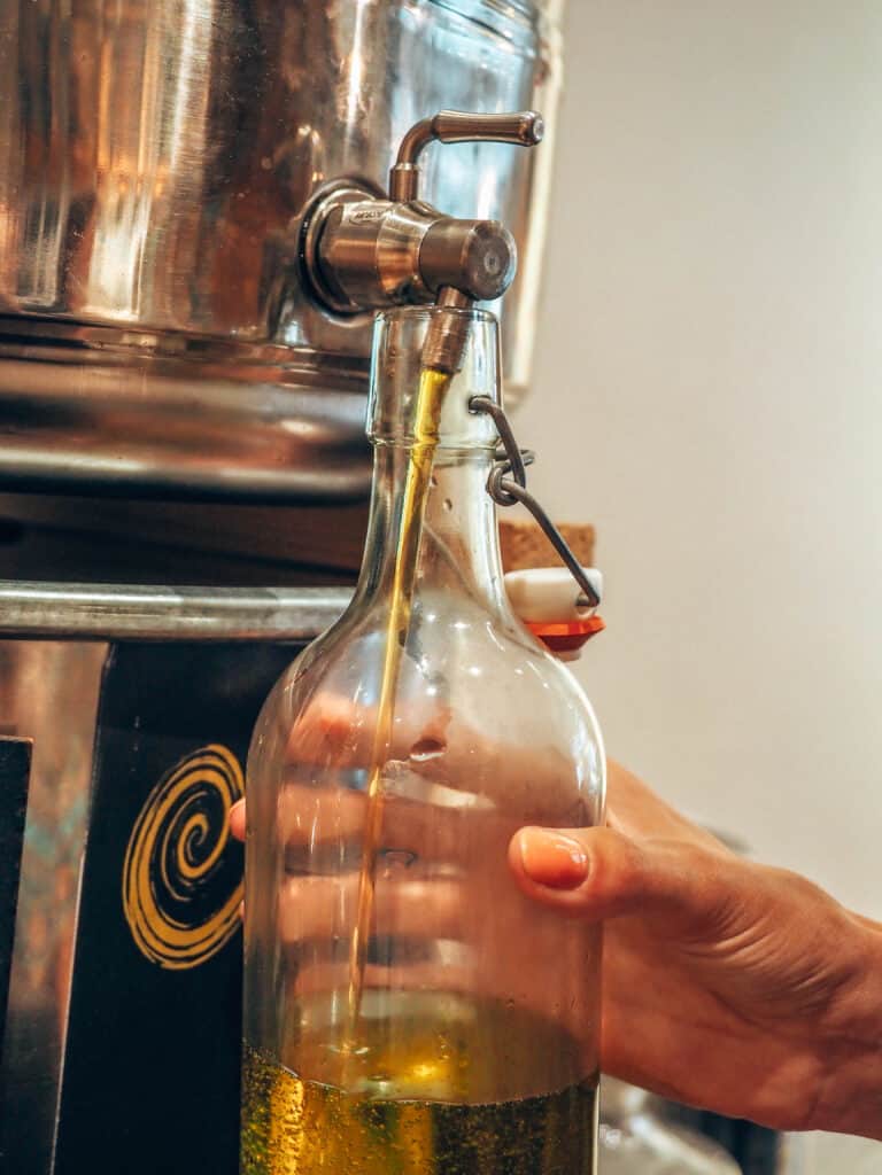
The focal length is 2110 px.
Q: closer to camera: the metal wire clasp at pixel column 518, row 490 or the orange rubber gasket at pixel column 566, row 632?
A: the metal wire clasp
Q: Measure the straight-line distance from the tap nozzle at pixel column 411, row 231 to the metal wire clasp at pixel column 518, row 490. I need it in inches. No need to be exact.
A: 3 in
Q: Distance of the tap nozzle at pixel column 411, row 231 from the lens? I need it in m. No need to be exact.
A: 0.52 m
